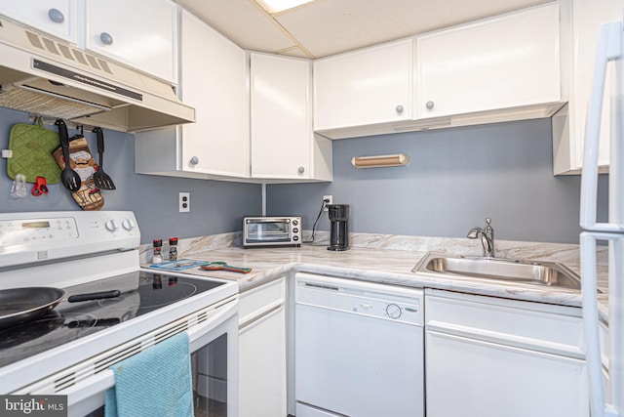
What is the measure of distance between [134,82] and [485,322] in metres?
1.65

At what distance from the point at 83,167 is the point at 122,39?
57 cm

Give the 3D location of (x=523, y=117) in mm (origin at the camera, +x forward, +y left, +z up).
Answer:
(1661, -1167, 501)

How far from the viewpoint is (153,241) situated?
1.57m

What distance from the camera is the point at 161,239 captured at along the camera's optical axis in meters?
1.65

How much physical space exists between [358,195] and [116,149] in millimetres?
1484

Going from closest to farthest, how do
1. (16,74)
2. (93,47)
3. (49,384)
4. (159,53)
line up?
1. (49,384)
2. (16,74)
3. (93,47)
4. (159,53)

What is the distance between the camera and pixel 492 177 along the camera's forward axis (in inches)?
70.0

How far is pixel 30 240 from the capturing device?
1.04 meters

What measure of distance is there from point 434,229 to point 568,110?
890 millimetres

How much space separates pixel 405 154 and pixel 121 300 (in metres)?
1.74

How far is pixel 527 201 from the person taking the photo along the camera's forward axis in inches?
67.0

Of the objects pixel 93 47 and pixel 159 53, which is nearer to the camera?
pixel 93 47

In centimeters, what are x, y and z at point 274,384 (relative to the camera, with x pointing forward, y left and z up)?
(151, 19, -88)

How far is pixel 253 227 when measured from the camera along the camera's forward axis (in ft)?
6.92

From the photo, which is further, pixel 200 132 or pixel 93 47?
pixel 200 132

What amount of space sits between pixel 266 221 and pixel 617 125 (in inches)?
71.6

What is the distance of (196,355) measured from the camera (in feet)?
3.39

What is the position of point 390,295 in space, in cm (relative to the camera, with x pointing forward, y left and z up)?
(137, -36, -40)

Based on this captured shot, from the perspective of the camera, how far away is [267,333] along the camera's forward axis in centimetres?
146

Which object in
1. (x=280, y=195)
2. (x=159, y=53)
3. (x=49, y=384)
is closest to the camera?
(x=49, y=384)

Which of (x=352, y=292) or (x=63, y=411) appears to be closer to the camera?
(x=63, y=411)

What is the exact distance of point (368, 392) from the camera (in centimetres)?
145
